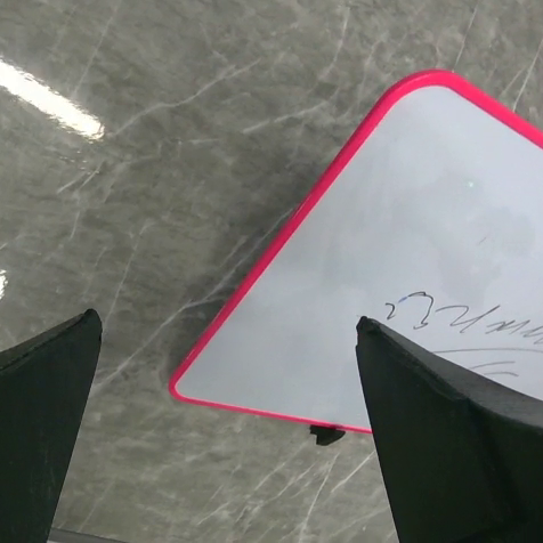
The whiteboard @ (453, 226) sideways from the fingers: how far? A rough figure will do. 125 mm right.
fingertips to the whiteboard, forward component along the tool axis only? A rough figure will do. 105 mm.
